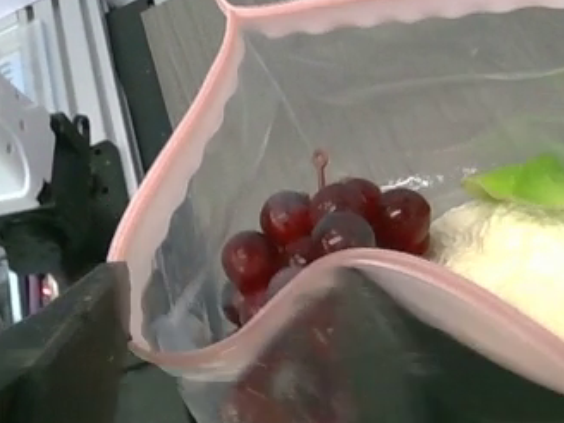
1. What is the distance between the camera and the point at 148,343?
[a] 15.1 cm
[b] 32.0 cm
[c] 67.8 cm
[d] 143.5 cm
[a] 15.1 cm
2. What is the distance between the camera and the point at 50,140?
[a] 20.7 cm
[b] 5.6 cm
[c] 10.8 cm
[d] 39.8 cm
[d] 39.8 cm
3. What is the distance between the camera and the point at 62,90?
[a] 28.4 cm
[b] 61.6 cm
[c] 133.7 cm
[b] 61.6 cm
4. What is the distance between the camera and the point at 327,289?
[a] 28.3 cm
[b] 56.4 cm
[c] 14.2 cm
[c] 14.2 cm
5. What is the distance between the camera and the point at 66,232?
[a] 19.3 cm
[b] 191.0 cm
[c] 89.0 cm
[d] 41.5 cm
[d] 41.5 cm
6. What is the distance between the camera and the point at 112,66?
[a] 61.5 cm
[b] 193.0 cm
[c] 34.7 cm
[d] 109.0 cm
[a] 61.5 cm
